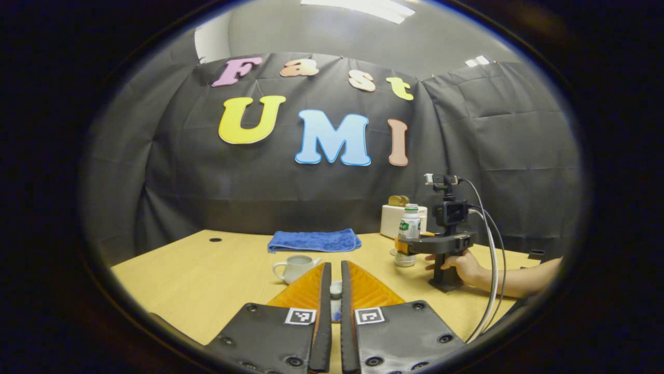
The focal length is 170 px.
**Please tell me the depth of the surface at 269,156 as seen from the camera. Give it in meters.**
That's 0.733 m.

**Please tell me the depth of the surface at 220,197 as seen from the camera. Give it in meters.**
That's 0.673 m.

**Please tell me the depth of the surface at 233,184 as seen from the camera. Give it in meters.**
That's 0.689 m.

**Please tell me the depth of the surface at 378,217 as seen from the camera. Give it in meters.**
That's 0.853 m.

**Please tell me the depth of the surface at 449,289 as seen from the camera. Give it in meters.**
That's 0.236 m.

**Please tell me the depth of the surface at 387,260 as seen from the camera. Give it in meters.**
That's 0.483 m.

